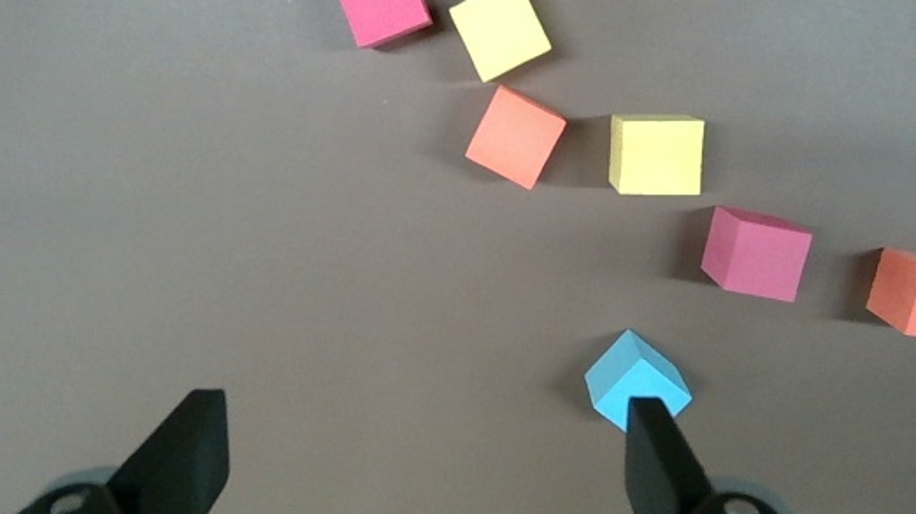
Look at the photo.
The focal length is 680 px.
- In which direction, leftward or rightward from the camera, would a sideways sweep of the yellow block near (497, 25) bring it into contact with the yellow cube near (653, 148)?
- rightward
- Splitting the picture with one vertical line so the yellow cube near (653, 148) and the yellow block near (497, 25) land on different sides, which side gets the yellow cube near (653, 148): left or right?
- right
- Hand placement for shoving the light-blue foam cube near (630, 369) away from the gripper: right or left side of it, from the camera's view?
- left
- In top-left-origin pixel coordinates, is the y of the yellow cube near (653, 148) minus the y of the yellow block near (497, 25) positive or negative?
- positive
- Which side of the image centre is crowded by the light-blue foam cube near (630, 369), left or right?
- right
